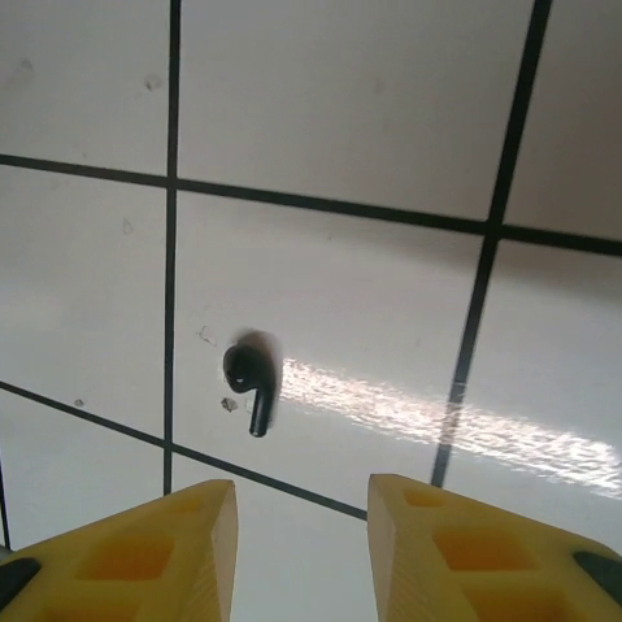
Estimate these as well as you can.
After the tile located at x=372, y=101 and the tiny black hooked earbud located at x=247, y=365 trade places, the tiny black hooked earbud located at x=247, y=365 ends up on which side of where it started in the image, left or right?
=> right
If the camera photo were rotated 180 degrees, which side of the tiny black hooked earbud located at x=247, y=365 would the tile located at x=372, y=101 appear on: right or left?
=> left
